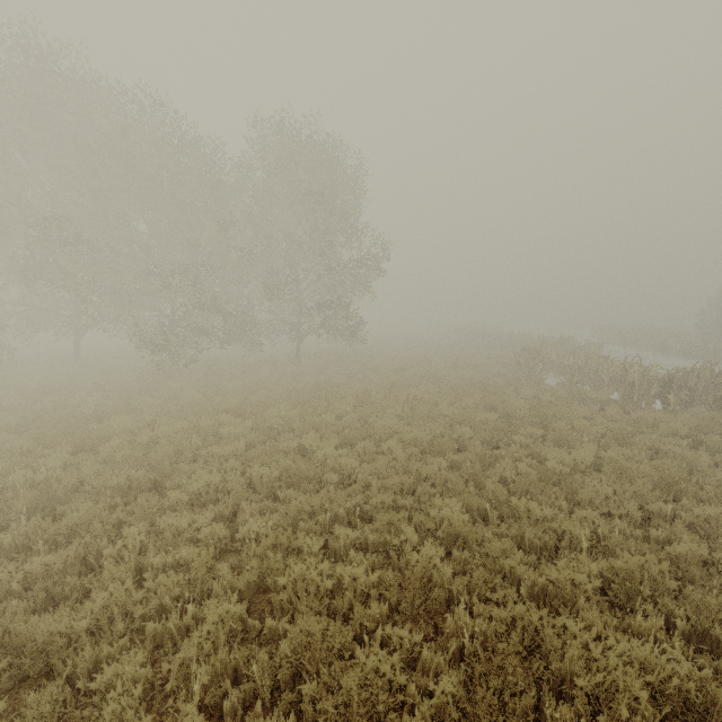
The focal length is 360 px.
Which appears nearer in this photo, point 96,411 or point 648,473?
point 648,473

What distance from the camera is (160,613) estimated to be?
451cm

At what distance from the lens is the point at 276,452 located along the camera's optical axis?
880 cm

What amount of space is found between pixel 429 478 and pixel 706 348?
31278 mm

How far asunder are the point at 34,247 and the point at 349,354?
18325 mm

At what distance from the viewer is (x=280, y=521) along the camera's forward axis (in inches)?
242

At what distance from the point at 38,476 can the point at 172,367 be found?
13766 mm

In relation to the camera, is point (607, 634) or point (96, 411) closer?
point (607, 634)

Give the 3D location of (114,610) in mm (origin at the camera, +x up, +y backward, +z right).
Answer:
(-2809, -4059, -2771)

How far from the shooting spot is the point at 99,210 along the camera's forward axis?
17.5 meters

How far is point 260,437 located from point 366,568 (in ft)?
18.5

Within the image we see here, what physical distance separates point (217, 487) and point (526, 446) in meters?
7.67

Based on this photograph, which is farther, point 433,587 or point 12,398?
point 12,398

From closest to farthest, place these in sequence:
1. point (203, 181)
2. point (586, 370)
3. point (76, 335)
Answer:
point (586, 370) → point (203, 181) → point (76, 335)

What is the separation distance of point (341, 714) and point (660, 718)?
290 cm

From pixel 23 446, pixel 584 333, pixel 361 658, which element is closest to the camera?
pixel 361 658

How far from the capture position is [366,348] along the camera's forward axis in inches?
1170

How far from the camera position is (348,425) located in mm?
11102

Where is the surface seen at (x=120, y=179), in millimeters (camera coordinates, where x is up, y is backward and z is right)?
(8558, -17062, -11384)

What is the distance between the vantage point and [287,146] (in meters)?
18.7

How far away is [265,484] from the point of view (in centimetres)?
733

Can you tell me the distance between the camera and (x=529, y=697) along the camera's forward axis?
3.22m

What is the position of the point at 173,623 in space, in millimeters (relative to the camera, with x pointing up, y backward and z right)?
(-3017, -4152, -2161)
